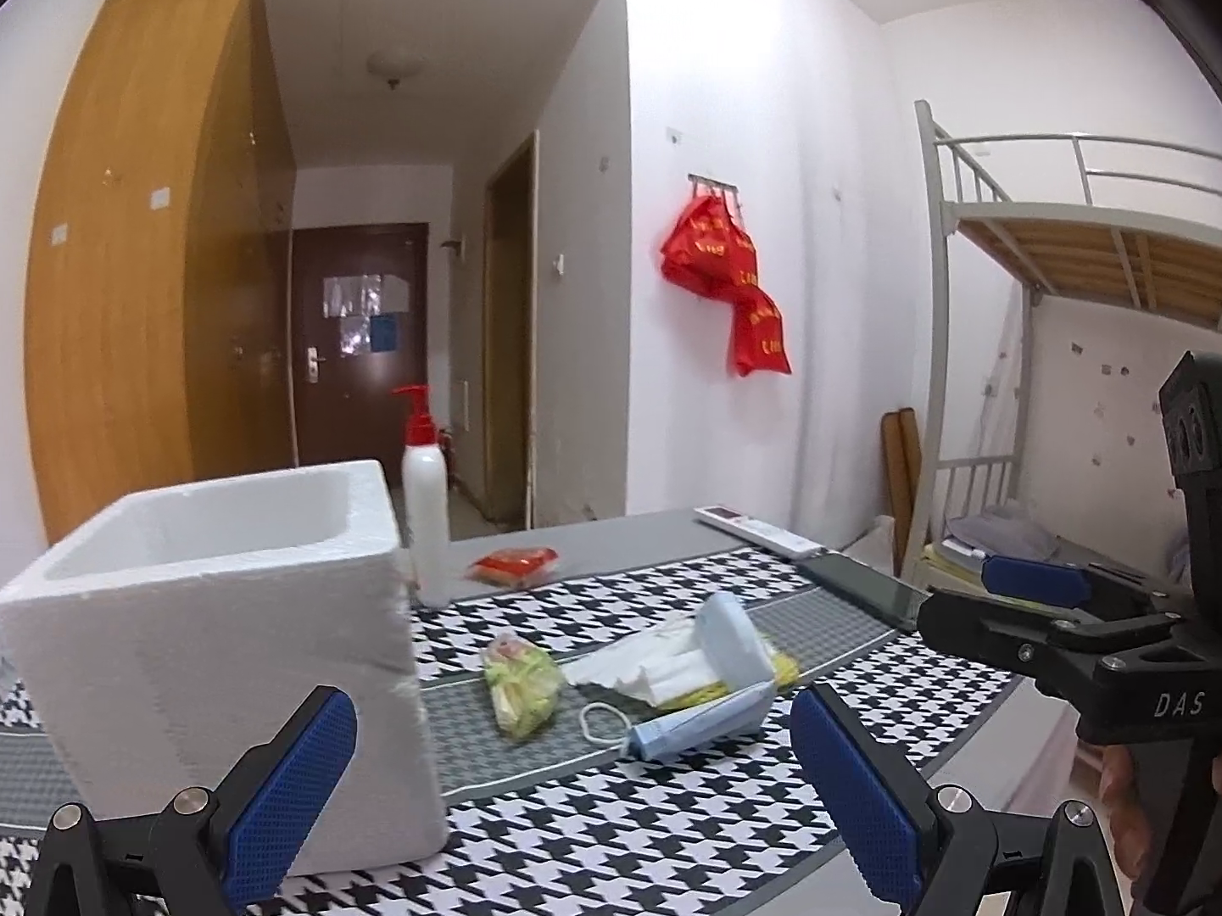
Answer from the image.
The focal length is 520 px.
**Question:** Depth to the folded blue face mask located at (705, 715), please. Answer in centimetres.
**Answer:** About 27.4 centimetres.

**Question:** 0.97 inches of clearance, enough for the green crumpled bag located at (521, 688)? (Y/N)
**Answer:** N.

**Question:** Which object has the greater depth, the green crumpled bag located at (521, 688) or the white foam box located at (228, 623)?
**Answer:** The green crumpled bag.

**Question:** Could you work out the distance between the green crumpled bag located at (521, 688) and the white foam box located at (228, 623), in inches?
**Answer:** About 7.6 inches.

